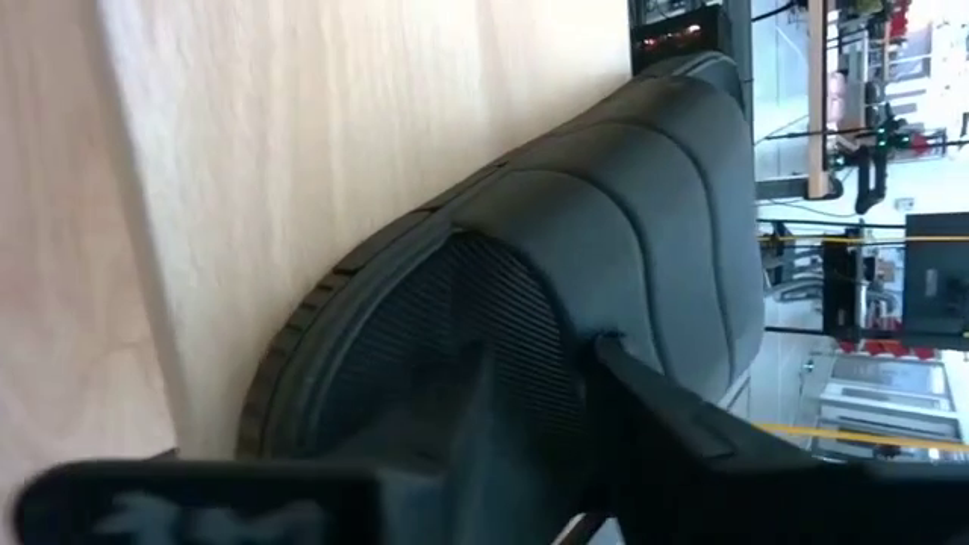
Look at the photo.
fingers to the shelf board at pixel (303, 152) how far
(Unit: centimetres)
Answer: Roughly 6.6cm.
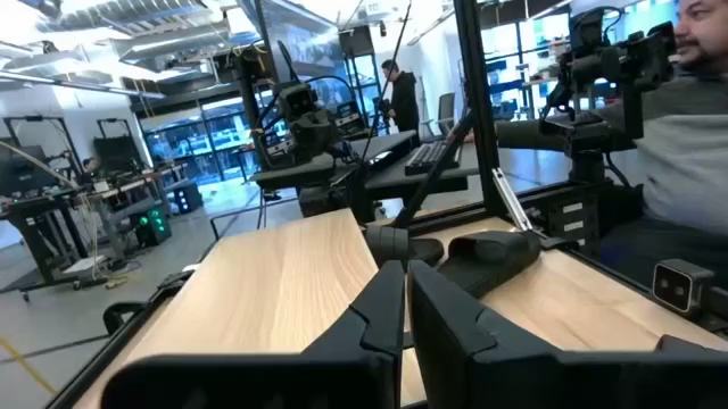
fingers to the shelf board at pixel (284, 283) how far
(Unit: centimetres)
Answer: Roughly 24.5cm.
